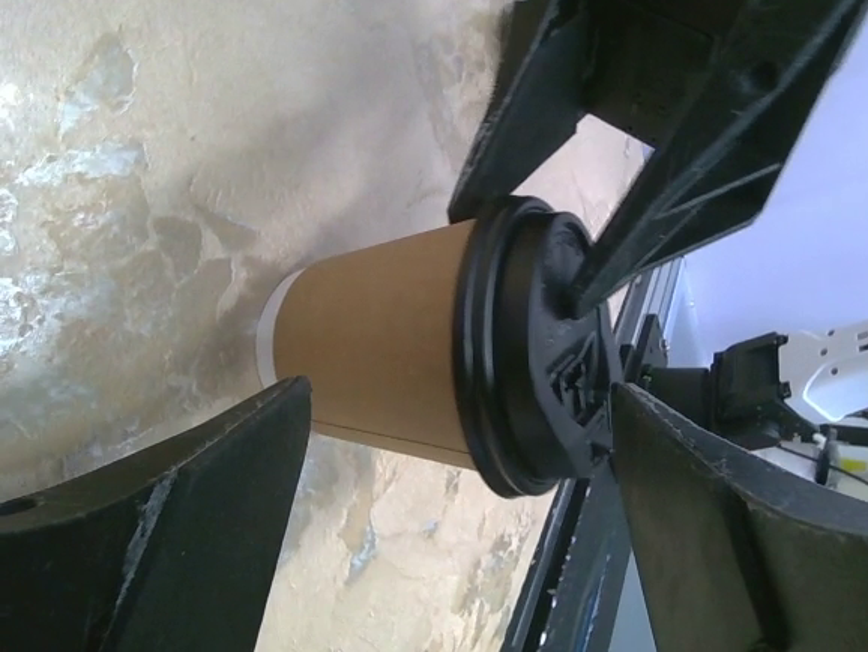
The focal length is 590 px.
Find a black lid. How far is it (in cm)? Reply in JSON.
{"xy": [535, 367], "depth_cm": 14.2}
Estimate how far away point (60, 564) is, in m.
0.060
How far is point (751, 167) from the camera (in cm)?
17.9
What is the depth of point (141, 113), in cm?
16.8
